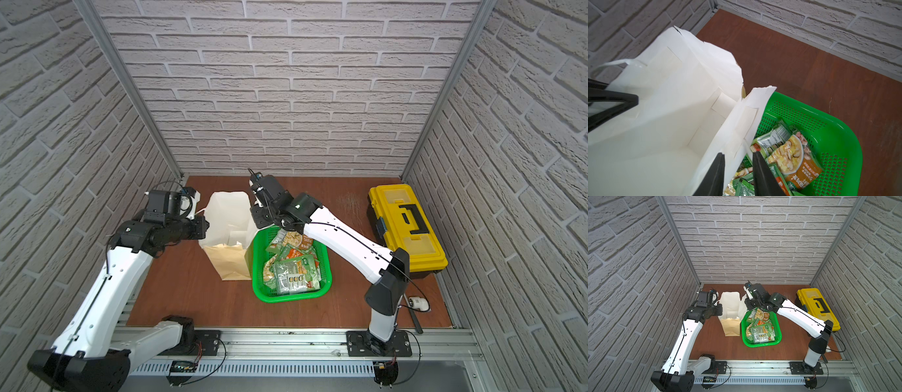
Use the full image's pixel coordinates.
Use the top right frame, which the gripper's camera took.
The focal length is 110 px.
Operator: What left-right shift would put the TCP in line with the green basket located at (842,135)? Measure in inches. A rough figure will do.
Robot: right: 9in
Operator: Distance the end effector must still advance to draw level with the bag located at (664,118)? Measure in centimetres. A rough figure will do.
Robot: roughly 13cm
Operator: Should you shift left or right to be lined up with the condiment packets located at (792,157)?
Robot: right
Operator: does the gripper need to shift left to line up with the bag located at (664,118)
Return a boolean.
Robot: true
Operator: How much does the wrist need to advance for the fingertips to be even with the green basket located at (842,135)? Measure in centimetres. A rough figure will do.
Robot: roughly 13cm
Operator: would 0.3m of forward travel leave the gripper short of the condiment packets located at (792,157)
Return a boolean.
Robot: false
